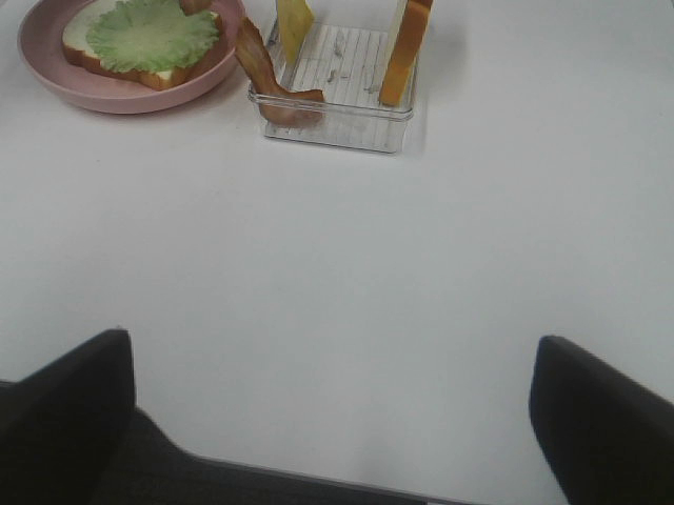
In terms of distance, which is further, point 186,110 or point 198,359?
point 186,110

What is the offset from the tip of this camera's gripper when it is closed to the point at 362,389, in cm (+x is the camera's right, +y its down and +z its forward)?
(1.6, 6.7, 21.1)

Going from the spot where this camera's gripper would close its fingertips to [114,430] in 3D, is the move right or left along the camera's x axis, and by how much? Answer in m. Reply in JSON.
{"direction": "left", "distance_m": 0.046}

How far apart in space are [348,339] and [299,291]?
4.8cm

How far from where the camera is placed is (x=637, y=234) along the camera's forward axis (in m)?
0.41

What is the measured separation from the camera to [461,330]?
35.6cm

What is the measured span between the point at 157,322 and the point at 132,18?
304 millimetres

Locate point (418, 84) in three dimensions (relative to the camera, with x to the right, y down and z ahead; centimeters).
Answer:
(7.7, -14.1, 50.1)

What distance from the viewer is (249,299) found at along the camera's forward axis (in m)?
0.36

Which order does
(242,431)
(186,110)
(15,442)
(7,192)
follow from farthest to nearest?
(186,110), (7,192), (242,431), (15,442)

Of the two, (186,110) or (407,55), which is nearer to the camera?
(407,55)

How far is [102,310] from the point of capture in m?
0.36

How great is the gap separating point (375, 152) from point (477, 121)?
0.10 m

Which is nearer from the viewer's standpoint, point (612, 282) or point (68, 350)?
point (68, 350)

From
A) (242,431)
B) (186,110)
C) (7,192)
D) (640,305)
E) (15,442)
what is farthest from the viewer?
(186,110)

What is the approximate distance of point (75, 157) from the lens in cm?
43.6

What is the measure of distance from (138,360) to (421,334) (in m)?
0.18

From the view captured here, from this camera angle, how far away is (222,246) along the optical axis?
39.0 centimetres

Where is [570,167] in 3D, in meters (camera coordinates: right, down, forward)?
(0.194, -0.055, 0.443)

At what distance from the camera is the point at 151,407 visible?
0.32 meters

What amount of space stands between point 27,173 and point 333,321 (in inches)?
10.87

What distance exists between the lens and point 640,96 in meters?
0.50

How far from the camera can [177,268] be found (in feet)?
1.24

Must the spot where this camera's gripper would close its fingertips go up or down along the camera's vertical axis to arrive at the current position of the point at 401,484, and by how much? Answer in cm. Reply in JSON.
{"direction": "down", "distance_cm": 11.1}

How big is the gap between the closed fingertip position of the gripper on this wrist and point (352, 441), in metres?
0.21

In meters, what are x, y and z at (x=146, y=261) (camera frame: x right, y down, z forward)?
(-0.137, 0.020, 0.381)

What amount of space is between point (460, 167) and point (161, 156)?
0.817 feet
